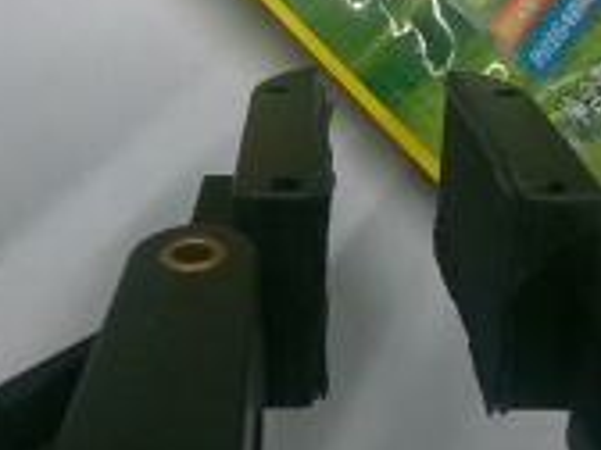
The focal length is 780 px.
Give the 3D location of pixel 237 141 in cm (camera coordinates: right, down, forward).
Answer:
(-1.0, -1.4, 12.5)

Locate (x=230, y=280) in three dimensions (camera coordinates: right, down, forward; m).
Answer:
(-0.006, 0.005, 0.072)

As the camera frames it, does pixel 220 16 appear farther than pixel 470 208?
Yes

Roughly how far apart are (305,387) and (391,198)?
0.045 meters

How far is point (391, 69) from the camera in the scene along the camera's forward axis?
0.122m

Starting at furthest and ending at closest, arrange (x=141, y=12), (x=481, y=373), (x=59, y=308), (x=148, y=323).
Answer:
(x=141, y=12) → (x=59, y=308) → (x=481, y=373) → (x=148, y=323)

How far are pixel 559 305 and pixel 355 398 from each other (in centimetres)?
4.0

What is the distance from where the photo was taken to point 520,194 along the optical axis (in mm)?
76

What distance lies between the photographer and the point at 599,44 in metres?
0.118

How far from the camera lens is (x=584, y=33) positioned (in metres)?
0.119

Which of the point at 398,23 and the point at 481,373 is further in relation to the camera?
the point at 398,23

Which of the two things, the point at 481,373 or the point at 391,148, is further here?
the point at 391,148

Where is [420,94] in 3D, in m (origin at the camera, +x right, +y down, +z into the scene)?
(0.019, -0.021, 0.121)

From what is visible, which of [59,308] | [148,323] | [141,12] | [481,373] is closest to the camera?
[148,323]

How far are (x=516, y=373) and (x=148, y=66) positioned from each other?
79 millimetres

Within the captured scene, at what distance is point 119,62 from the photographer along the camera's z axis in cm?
12.8

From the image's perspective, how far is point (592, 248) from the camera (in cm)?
7.7

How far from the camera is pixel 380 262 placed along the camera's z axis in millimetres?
120

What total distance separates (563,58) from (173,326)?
8.1 centimetres

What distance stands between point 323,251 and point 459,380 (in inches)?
1.70

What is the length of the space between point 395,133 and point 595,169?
0.031m

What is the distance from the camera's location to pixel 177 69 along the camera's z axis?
12.9cm

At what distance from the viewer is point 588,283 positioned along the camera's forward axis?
3.04 inches
